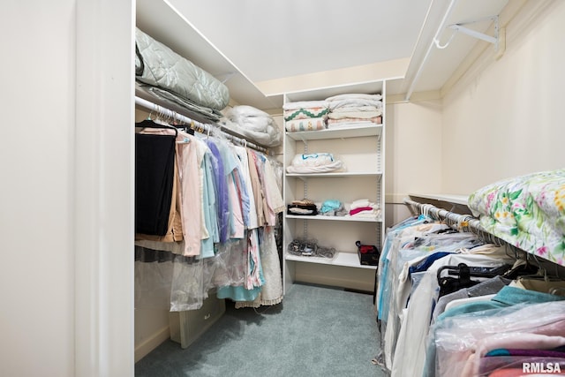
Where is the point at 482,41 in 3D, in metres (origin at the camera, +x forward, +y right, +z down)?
(1.29, 1.22, -0.90)

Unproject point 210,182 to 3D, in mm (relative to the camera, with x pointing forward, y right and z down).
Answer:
(1106, -377, -32)

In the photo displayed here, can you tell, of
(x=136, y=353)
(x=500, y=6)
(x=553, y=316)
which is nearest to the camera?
(x=553, y=316)

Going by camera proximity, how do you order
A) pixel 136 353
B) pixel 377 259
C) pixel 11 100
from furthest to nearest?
pixel 377 259
pixel 136 353
pixel 11 100

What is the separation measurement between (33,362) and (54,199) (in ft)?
1.68

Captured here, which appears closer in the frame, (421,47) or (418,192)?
(421,47)

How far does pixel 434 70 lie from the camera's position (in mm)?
1629

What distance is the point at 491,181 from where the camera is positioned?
122 cm

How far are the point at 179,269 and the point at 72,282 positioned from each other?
1.37 ft

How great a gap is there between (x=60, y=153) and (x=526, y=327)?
1.26 metres

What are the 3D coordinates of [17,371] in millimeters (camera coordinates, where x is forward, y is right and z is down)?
(652, -819, 564)

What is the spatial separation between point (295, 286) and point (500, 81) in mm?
2242

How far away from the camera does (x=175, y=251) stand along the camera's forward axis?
1.00 meters

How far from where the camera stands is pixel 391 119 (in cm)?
214

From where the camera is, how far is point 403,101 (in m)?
2.10

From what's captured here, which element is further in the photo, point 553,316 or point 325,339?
point 325,339

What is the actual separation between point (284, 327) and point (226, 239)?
93 cm

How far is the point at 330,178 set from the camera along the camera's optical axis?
7.51 feet

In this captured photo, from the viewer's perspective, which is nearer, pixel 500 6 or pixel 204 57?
pixel 500 6

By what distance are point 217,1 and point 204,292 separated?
1.81m

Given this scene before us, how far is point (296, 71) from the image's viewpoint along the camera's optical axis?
224 cm

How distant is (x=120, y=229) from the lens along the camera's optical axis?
63 cm

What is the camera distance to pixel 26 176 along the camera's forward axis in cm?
64
